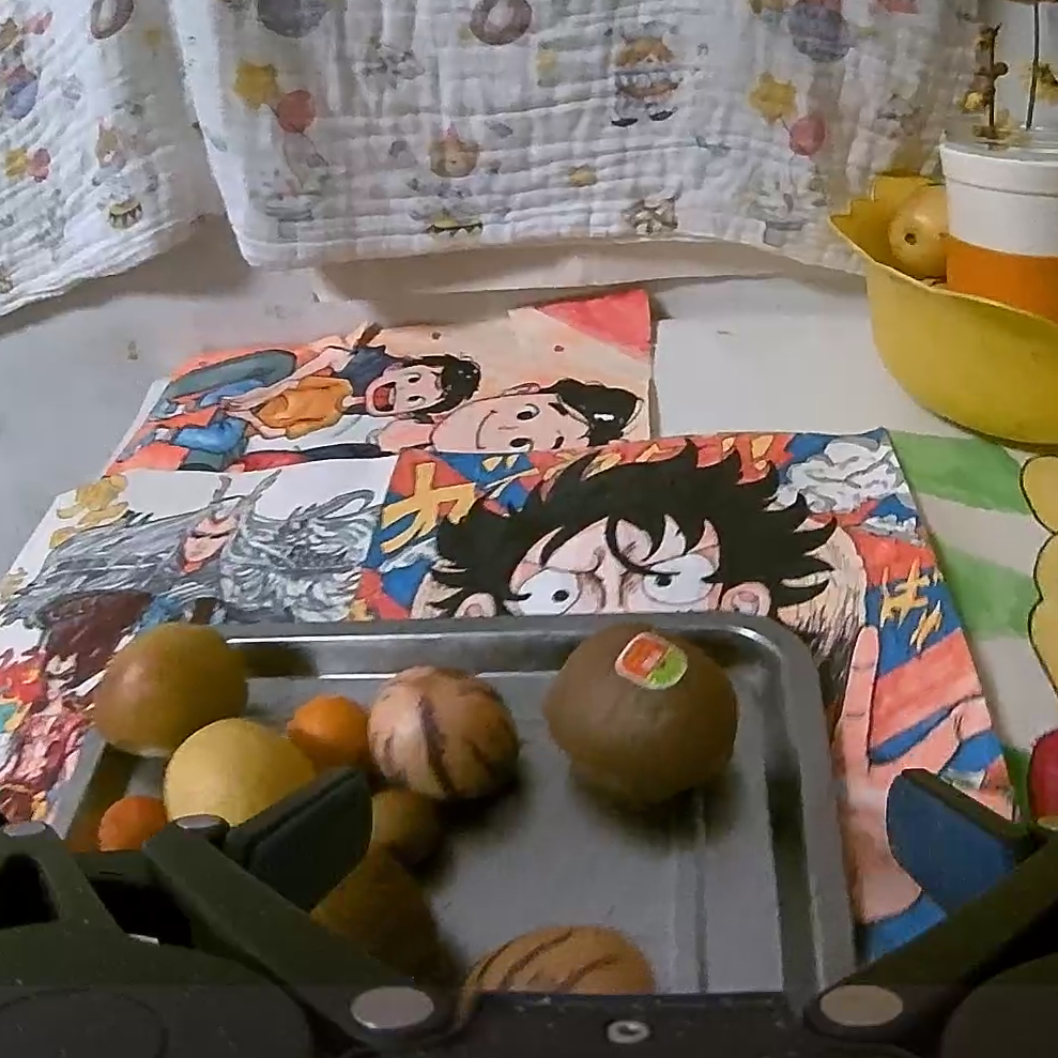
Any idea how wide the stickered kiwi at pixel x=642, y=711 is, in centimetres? 6.2 cm
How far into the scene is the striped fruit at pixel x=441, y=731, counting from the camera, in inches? 10.1 in
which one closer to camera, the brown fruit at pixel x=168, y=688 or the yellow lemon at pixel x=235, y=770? the yellow lemon
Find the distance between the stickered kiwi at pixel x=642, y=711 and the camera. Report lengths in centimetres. 25.2 cm
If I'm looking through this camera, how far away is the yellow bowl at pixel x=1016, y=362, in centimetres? 33.6 cm
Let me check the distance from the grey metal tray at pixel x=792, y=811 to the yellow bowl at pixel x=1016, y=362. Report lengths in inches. 9.3 in
